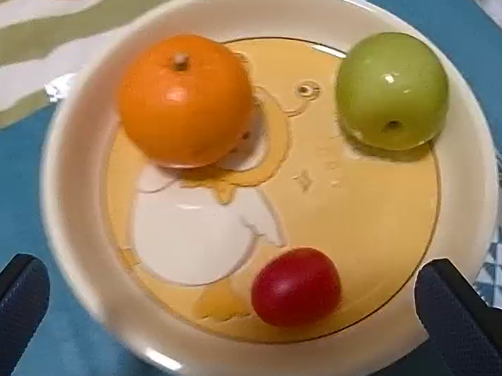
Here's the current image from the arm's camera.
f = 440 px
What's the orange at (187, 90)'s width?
It's about 5.7 centimeters across.

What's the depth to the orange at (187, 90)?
It's about 17.2 centimeters away.

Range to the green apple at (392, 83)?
17.2 centimeters from the camera.

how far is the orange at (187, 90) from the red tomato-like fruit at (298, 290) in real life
The distance is about 8.8 centimeters.

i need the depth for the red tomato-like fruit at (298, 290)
It's roughly 14.6 centimeters from the lens.

